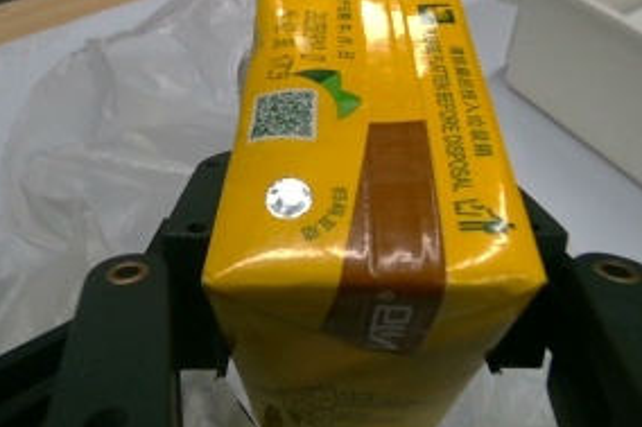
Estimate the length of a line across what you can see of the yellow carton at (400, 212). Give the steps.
Real span ≈ 4.2 cm
Opposite edges: (220, 212), (523, 212)
Span in the image = 523 − 220 = 303 px
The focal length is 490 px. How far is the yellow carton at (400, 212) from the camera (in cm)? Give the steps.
Distance = focal length × real span ÷ span in the image = 490 × 4.2 ÷ 303 = 6.8 cm
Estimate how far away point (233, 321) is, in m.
0.069
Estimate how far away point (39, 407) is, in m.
0.064
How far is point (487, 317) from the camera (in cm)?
6.6
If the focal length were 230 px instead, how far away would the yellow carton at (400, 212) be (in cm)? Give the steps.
Distance = focal length × real span ÷ span in the image = 230 × 4.2 ÷ 303 = 3.2 cm
